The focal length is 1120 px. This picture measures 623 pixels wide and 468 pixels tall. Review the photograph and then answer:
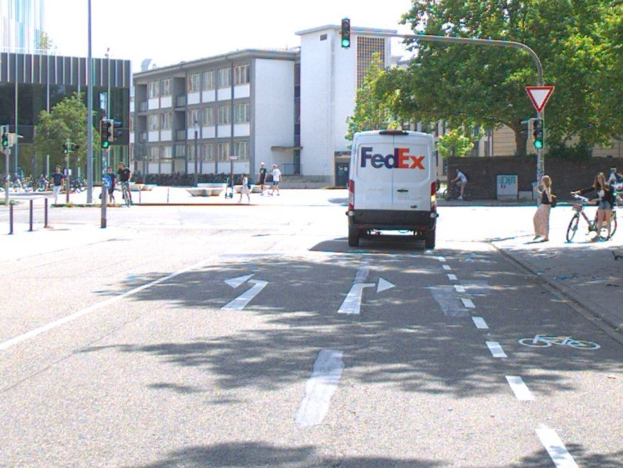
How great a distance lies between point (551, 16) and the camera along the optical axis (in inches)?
2439

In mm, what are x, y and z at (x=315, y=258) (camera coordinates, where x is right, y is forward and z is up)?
(86, 21855, -442)

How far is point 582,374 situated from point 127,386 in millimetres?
3650

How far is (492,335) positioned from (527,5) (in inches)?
2089

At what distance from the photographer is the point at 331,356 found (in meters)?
9.80

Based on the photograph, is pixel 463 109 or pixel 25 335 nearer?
pixel 25 335

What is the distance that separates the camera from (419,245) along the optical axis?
26.5 metres

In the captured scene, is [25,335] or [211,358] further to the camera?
[25,335]

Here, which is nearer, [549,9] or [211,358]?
[211,358]

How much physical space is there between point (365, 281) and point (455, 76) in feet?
149

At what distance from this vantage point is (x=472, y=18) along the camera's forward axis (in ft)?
213

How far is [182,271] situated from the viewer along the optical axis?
18504mm

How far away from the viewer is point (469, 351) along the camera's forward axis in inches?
402

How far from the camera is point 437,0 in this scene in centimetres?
6701

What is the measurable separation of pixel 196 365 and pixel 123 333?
1.99 meters

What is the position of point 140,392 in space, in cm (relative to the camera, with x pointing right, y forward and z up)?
(-122, 805, -106)

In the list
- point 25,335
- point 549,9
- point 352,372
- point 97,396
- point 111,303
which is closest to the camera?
point 97,396

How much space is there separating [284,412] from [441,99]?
58.0m

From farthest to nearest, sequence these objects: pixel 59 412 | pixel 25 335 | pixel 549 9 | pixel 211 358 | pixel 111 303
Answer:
pixel 549 9, pixel 111 303, pixel 25 335, pixel 211 358, pixel 59 412

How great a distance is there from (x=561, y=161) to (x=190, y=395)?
189ft

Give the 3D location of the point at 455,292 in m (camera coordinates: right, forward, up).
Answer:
(2.02, 15.68, -0.78)

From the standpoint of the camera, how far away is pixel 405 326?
11798 mm

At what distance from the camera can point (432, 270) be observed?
19.4 m
